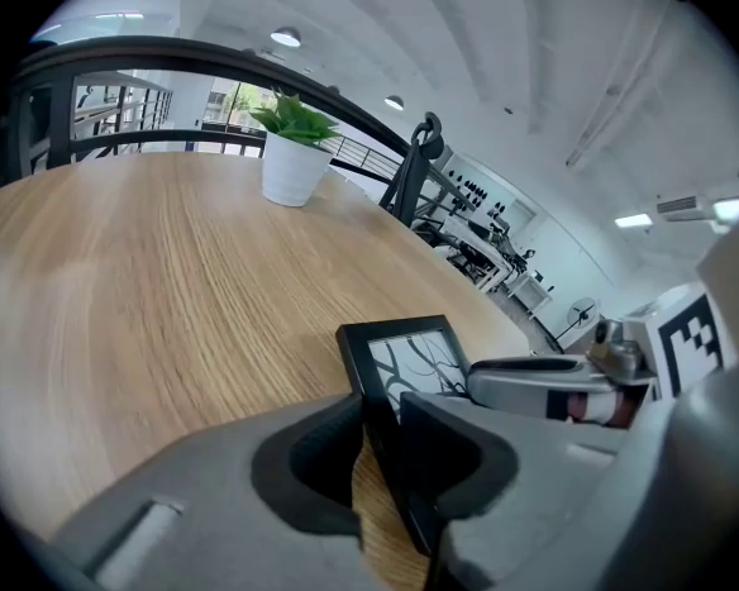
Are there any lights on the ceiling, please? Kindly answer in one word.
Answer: Yes
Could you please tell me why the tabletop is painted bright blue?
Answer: The tabletop isn't blue; it is a light brown wood-grain surface.
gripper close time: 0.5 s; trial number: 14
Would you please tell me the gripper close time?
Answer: 0.5 s
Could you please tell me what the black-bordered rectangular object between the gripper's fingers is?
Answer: A picture frame
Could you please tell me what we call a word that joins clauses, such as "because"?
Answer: A conjunction
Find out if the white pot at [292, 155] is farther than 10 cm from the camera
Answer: yes
